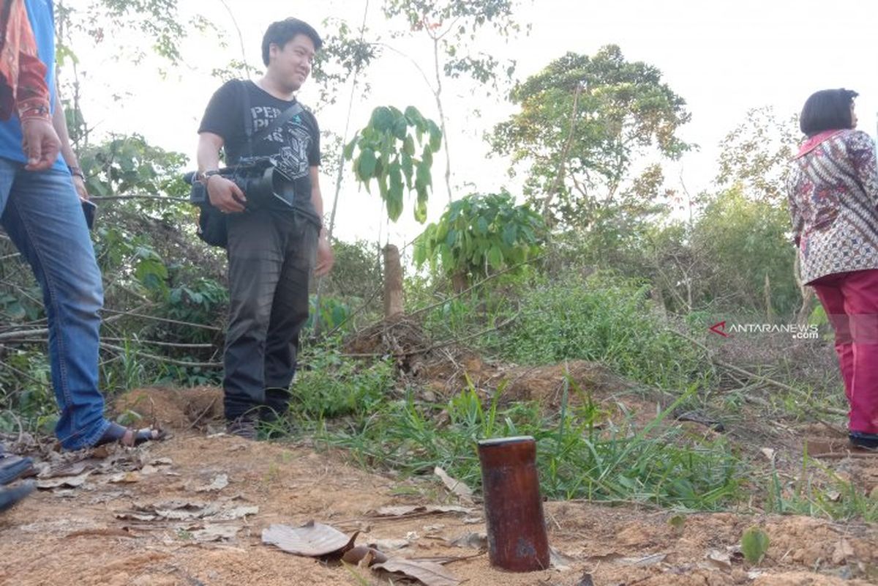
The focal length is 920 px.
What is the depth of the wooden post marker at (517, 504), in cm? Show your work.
Opposite edges: (506, 437), (521, 572)
Actual span parallel to the image plane ≈ 27.7 cm
Span in the image = √((521 − 506)² + (572 − 437)²) = 136 px
Distance from the camera = focal length × actual span ÷ span in the image = 920 × 27.7 ÷ 136 = 187.4 cm
